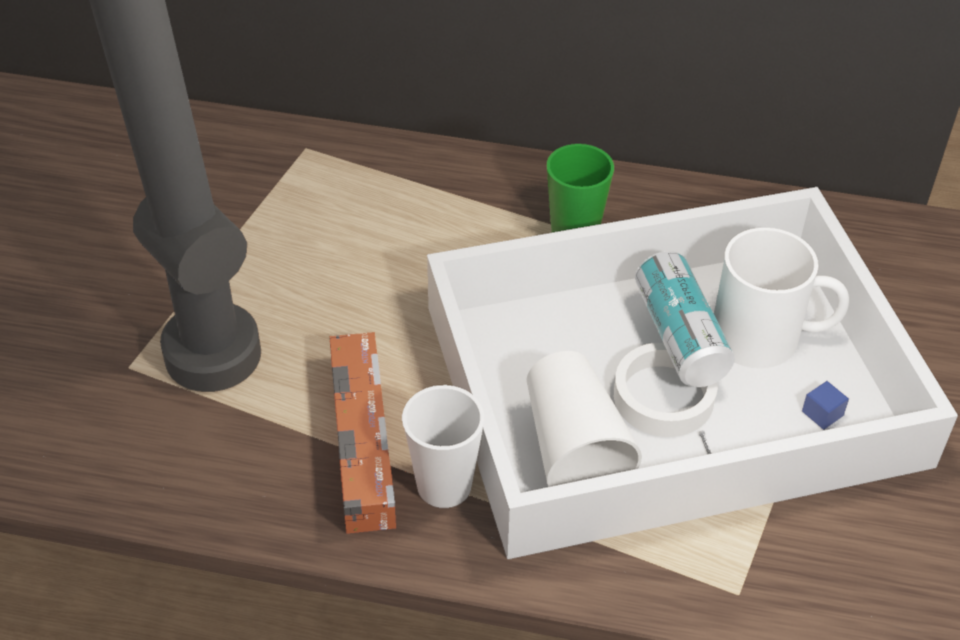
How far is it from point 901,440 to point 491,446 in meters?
0.357

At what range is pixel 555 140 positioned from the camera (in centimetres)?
187.2

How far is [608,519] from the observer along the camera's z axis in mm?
1203

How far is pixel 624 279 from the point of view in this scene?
1428 millimetres

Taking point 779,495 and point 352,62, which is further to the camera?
point 352,62

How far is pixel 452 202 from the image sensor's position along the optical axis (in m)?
1.508

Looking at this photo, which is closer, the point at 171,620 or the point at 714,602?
the point at 714,602

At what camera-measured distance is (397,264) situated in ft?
4.740

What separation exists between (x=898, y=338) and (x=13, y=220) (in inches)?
35.33

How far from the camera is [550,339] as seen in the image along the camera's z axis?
137.4cm

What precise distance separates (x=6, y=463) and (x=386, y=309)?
0.383m

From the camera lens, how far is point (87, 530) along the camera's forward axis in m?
1.225

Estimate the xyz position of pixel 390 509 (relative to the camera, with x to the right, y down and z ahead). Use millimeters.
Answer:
(-76, 161, 1206)

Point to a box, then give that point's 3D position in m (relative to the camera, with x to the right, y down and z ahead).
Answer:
[362, 434], at (-0.103, 0.101, 1.247)

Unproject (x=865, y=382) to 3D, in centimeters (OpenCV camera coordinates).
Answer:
(36.5, 5.9, 134.1)

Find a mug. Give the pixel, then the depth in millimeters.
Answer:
(770, 314), 1296 millimeters

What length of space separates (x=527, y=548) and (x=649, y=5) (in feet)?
2.511

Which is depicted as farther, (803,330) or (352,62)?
(352,62)

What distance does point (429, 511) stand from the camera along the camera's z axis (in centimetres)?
124.1
